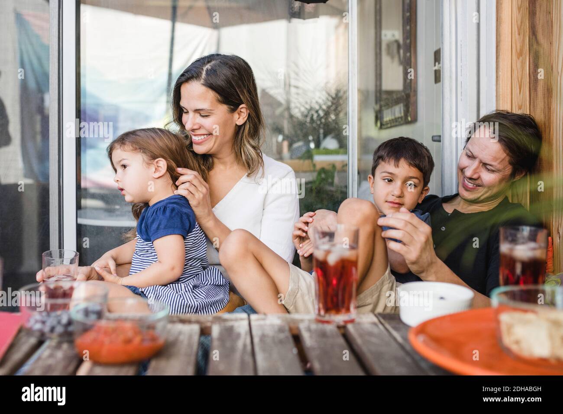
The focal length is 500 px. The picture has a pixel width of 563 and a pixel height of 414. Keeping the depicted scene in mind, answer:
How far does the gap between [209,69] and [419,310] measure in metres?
1.47

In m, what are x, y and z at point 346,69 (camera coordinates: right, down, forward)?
(0.42, -0.89, 3.28)

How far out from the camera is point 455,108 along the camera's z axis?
252 cm

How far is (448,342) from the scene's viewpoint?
2.77ft

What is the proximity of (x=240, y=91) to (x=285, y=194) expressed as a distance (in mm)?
483

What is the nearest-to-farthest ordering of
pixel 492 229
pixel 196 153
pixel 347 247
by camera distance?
pixel 347 247 < pixel 492 229 < pixel 196 153

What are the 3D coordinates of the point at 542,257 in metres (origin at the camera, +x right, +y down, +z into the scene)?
(0.55, 0.11, 1.06)

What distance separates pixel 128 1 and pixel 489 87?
205 cm

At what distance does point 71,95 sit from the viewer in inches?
108

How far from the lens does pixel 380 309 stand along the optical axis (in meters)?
1.69

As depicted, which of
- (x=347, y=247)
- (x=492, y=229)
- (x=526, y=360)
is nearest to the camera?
(x=526, y=360)

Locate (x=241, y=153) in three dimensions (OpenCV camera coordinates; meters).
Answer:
(-0.18, -0.24, 2.23)

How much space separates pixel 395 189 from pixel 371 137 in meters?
1.43

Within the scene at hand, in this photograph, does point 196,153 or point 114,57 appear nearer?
point 196,153

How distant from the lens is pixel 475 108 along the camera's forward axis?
2400 mm

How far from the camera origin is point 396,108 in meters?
3.38

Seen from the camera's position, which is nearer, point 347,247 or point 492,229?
point 347,247

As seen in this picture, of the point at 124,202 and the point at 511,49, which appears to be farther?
the point at 124,202

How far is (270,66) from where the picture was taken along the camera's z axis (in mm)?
3307

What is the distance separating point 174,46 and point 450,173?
1779 millimetres

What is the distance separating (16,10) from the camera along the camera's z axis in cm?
268

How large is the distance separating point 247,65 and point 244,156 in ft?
1.31

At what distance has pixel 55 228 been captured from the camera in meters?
2.76
